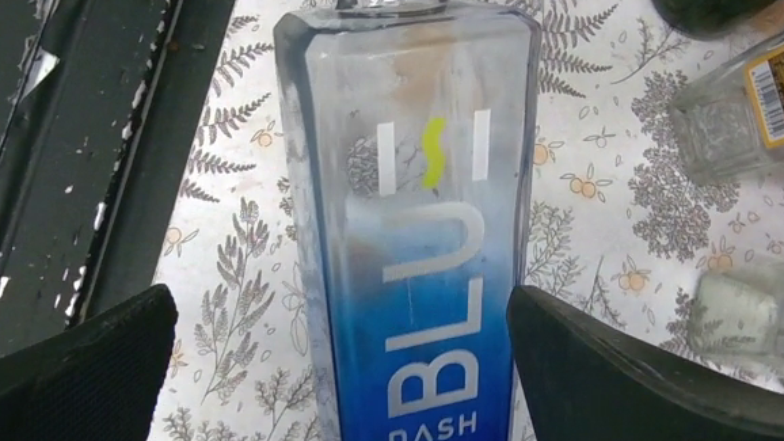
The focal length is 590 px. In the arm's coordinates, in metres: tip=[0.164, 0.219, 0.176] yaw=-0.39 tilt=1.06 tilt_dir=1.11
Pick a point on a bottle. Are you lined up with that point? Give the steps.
Bottle: at (406, 65)
Where the gripper would land, going straight down: (339, 301)
Error right in the image ≈ 0.012 m
Error up in the image ≈ 0.052 m
Image right, in the arm's axes = (cos(yaw), sin(yaw)) = (cos(-0.39), sin(-0.39)) = (0.925, -0.380)
Image up, in the arm's axes = (-sin(yaw), cos(yaw)) = (0.380, 0.925)
Move = error right * image right + error up * image up = 0.012 * (0.925, -0.380) + 0.052 * (0.380, 0.925) = (0.031, 0.044) m
Target = tip + move = (0.164, 0.219) + (0.031, 0.044) = (0.195, 0.263) m
Distance to move = sqrt(0.031^2 + 0.044^2) = 0.054 m
Lined up (within 0.02 m)? 0.054 >= 0.02, so no
